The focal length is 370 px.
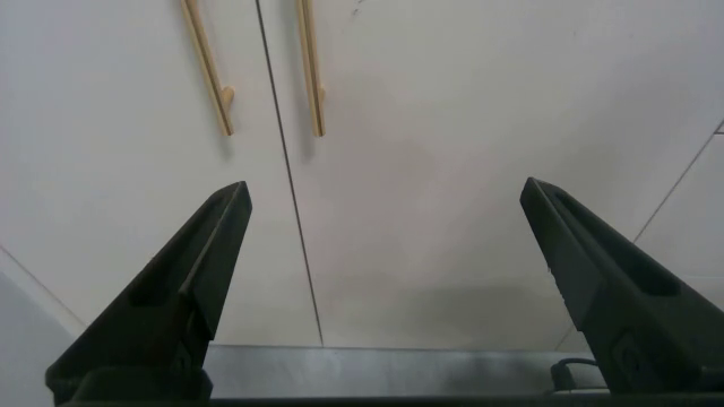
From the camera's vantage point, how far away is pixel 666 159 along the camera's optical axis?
342 mm

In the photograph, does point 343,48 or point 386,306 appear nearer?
point 343,48

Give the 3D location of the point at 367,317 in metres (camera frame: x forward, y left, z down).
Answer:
(0.572, -0.017, 0.169)

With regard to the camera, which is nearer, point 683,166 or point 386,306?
point 683,166

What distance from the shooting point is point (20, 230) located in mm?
447

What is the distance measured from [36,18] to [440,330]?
59.6cm

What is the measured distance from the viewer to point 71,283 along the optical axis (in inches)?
20.76

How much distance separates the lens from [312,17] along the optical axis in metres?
0.265

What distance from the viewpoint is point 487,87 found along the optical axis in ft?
0.976

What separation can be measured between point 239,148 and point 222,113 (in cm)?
4.4

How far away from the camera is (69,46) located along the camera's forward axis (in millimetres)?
286

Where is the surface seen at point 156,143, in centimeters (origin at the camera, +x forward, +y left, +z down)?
(34.8, 18.8, -6.2)

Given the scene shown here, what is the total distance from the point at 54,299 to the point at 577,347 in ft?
2.757

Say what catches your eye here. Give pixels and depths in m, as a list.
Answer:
- pale cabinet doors (454,204): 0.391 m

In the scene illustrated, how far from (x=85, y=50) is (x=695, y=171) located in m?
0.550

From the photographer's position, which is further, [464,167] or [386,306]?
[386,306]

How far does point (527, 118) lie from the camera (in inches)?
12.44

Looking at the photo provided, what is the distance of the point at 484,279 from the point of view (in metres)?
0.488
